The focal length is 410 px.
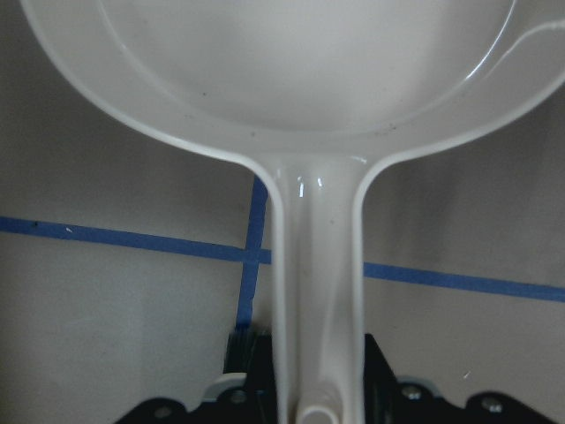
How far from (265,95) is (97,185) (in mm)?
128

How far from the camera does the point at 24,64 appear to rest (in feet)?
0.797

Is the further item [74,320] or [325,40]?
[74,320]

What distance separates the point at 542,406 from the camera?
287mm

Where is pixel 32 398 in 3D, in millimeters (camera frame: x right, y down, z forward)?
(-178, 132, 289)

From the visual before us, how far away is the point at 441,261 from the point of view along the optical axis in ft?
0.871

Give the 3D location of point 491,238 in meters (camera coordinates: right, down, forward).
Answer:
(0.133, 0.016, 0.262)

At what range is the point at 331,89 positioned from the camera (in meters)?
0.203

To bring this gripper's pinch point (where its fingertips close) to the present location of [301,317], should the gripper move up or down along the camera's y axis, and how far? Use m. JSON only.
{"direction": "up", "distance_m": 0.022}

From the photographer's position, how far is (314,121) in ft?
0.664

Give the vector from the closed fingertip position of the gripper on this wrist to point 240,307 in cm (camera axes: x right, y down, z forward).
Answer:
(-4.1, 0.5, 11.3)

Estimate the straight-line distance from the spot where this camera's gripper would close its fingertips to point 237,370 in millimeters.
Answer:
136

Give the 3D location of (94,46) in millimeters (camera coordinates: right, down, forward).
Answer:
(-79, -70, 171)

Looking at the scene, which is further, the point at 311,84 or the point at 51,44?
the point at 311,84

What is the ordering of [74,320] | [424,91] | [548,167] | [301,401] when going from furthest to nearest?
1. [74,320]
2. [548,167]
3. [424,91]
4. [301,401]

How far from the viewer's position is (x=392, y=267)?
10.50 inches

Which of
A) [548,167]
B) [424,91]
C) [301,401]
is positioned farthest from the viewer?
[548,167]

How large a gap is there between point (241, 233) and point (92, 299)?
11.0 centimetres

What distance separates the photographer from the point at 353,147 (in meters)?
0.171

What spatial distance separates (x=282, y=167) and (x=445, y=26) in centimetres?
11.9

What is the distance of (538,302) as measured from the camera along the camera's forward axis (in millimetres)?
271

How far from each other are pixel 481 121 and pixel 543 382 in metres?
0.223

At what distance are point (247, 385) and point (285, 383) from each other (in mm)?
22

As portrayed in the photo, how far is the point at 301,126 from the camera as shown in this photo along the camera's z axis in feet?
0.663

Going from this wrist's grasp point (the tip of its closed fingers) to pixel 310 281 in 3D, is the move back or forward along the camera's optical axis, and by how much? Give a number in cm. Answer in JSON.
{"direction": "back", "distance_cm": 1.9}

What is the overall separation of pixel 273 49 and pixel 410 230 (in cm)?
13.9

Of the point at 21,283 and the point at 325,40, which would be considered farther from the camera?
the point at 21,283
